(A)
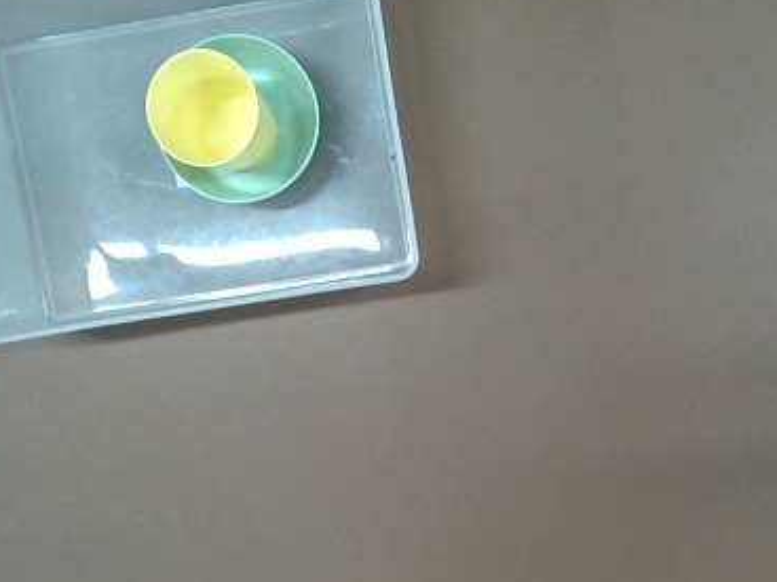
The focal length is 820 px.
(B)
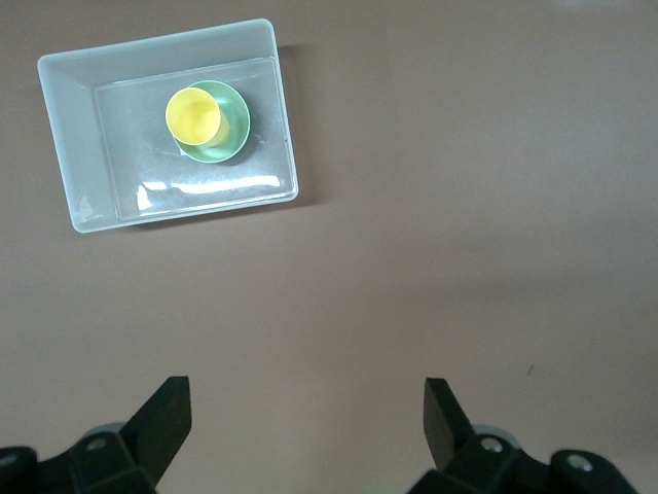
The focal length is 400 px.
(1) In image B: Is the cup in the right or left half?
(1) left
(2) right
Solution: (1) left
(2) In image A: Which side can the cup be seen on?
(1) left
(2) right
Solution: (1) left
